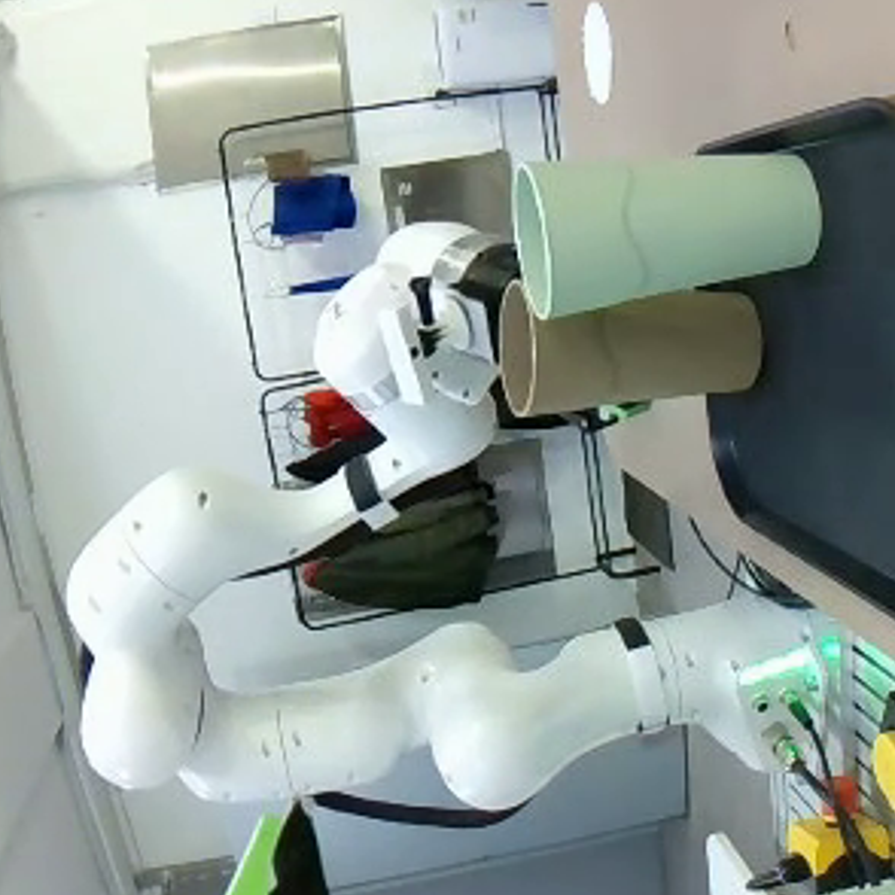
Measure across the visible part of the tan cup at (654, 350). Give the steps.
Physical span ≈ 16.8 cm
Endpoints: (500, 350), (759, 350)
Span in pixels = 759 − 500 = 259 px
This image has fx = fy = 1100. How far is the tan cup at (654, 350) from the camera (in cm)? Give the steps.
Distance = focal length × physical span ÷ span in pixels = 1100 × 16.8 ÷ 259 = 71.4 cm
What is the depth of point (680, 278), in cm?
58.0
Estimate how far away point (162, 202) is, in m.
3.905
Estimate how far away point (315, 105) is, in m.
3.947
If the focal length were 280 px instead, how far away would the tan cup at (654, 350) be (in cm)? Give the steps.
Distance = focal length × physical span ÷ span in pixels = 280 × 16.8 ÷ 259 = 18.2 cm
